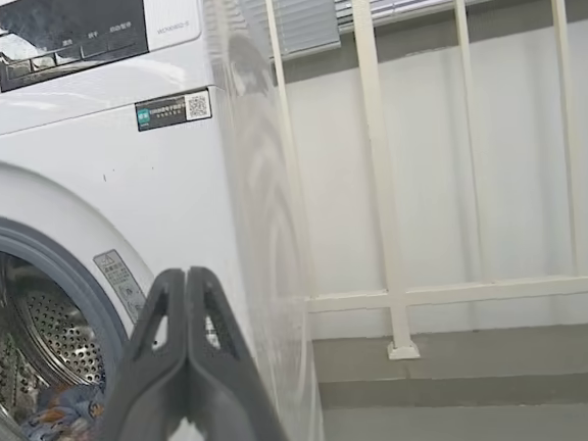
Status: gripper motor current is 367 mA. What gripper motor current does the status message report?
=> The reported gripper motor current is 367 mA.
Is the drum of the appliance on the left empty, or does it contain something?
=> The drum contains some fabric items.
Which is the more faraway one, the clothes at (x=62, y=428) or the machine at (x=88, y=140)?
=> clothes
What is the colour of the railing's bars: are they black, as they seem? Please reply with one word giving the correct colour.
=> White
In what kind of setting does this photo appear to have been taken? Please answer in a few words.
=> A laundry area beside a railing
